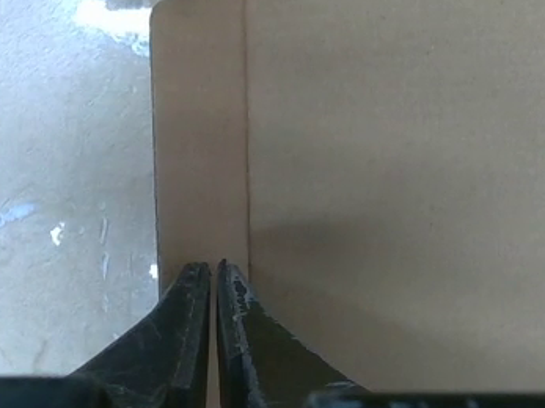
Question: Which of the spot at pixel (x=332, y=179) and the spot at pixel (x=175, y=295) is at the front, depth-wise?
Answer: The spot at pixel (x=175, y=295).

Question: I'd like the distance from the camera to the box at pixel (x=454, y=131). In cm, please.
Answer: 15.3 cm.

Question: Work out how far the spot at pixel (x=358, y=349) is from the camera's viewpoint. In cm, please.
Answer: 16.1 cm.

Question: camera distance: the spot at pixel (x=482, y=124) less than the spot at pixel (x=47, y=215)?
Answer: Yes.

Question: Find out if the spot at pixel (x=398, y=54) is farther than 30 cm from the camera
Answer: No.

